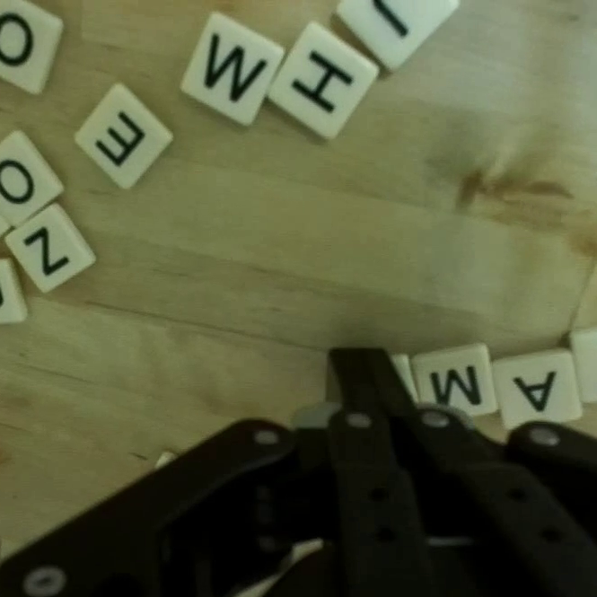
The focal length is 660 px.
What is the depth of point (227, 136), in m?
0.160
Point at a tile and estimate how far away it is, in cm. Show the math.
Location: (125, 137)
Endpoints: (95, 110), (151, 164)
Size in the image = √((151 − 95)² + (164 − 110)²) = 78 px
Real size ≈ 1.9 cm
Distance = focal length × real size ÷ size in the image = 660 × 1.9 ÷ 78 = 16.1 cm
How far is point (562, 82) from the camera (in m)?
0.141
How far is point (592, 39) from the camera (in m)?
0.137
